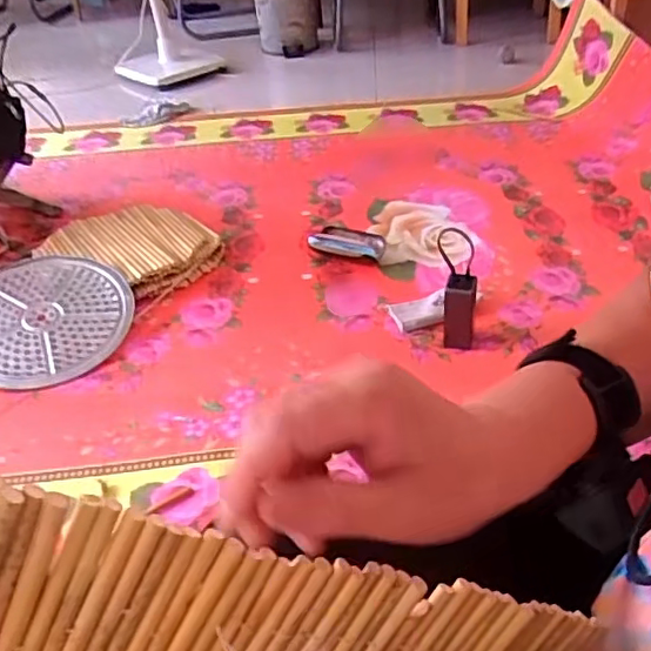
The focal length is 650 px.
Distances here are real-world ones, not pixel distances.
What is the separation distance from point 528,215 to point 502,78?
1414mm

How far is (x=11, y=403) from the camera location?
116.7cm

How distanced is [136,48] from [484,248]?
155.0 centimetres

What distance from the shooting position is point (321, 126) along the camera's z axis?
2051mm

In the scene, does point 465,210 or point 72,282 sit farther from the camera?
point 465,210

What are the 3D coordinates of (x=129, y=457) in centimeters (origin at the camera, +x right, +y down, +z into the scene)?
(-29.8, 20.5, 102.7)

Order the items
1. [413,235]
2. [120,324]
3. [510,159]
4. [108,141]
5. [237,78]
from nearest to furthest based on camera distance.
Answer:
[120,324] → [413,235] → [510,159] → [108,141] → [237,78]

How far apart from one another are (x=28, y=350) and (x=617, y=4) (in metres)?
1.862

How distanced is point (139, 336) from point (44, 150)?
1141 millimetres

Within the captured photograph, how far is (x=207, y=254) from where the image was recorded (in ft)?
4.788

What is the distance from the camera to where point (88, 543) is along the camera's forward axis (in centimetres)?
25.5

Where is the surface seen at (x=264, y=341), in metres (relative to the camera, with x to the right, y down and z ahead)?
(-0.110, 0.032, 1.243)

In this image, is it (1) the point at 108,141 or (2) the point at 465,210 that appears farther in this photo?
(1) the point at 108,141

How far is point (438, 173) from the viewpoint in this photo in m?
1.718

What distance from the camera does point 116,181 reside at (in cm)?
184.7

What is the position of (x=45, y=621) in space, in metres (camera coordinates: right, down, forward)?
(-0.113, 0.120, 0.268)

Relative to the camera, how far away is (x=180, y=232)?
1531 mm

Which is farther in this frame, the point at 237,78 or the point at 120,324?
the point at 237,78

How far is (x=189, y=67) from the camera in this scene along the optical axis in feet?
8.158

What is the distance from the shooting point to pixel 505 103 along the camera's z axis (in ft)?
6.771

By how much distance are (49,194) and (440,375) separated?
1.246 metres

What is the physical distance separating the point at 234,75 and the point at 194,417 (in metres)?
1.750

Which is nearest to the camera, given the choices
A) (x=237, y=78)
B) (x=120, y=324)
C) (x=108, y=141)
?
(x=120, y=324)
